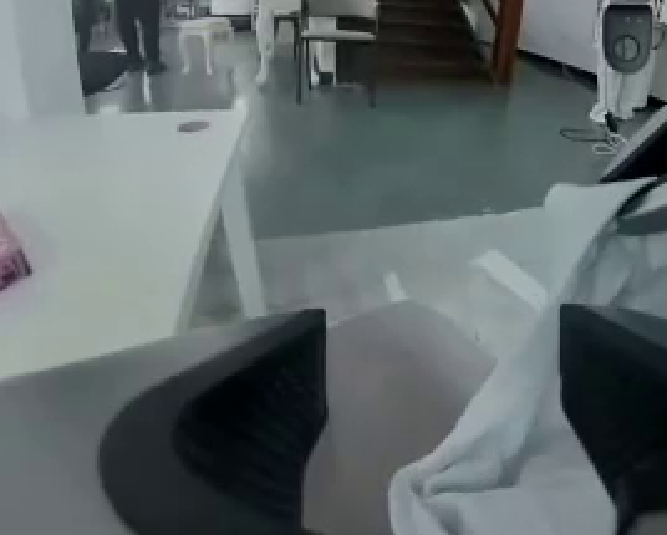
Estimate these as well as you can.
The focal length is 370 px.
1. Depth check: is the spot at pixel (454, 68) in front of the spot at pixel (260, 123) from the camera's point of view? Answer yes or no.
no
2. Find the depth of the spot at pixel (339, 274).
4.0 feet
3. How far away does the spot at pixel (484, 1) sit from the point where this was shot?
8.6 feet
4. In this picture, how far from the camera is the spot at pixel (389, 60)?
8.9 feet
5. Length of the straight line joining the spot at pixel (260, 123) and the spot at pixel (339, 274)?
3.9 feet
